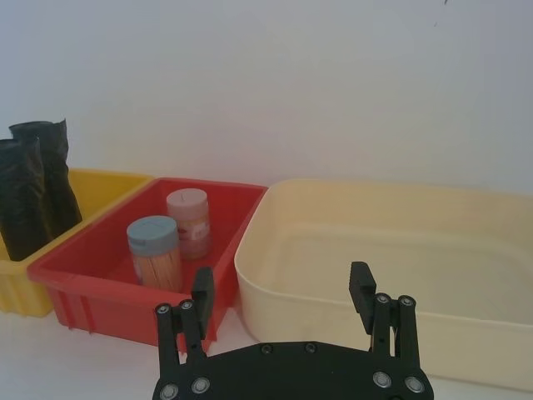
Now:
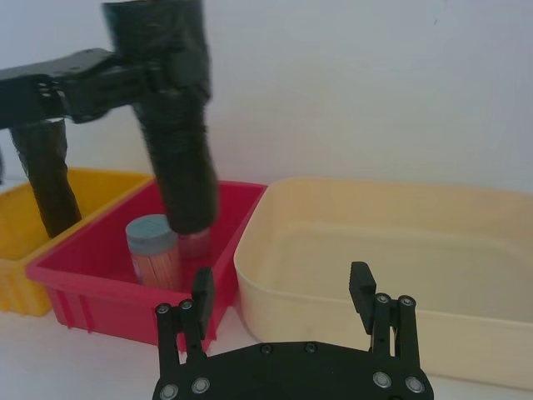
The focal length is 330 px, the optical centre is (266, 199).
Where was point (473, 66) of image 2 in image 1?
[473, 68]
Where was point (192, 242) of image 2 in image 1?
[193, 243]
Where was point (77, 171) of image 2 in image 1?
[78, 171]
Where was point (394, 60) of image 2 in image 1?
[394, 62]
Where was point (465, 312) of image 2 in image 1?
[464, 313]
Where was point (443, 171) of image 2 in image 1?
[443, 172]
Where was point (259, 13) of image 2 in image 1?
[259, 15]
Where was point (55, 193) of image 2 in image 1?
[56, 194]
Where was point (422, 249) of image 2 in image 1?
[422, 250]
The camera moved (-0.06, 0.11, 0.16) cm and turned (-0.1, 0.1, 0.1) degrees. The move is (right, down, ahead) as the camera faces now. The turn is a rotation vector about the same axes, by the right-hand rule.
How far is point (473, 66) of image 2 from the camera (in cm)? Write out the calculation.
In image 1: (473, 68)
Lens distortion: small
Corrected for the turn = (473, 68) rotated by (0.1, -0.1, -0.1) degrees = (472, 67)
Shift in x = 472 - 473 = -1 px, too small to triangulate
Depth ≈ 42.0 cm
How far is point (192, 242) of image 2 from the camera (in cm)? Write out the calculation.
In image 1: (193, 243)
Lens distortion: small
Corrected for the turn = (193, 243) rotated by (0.1, -0.1, -0.1) degrees = (192, 243)
Shift in y = 243 - 242 = 1 px, too small to triangulate
Depth ≈ 40.9 cm
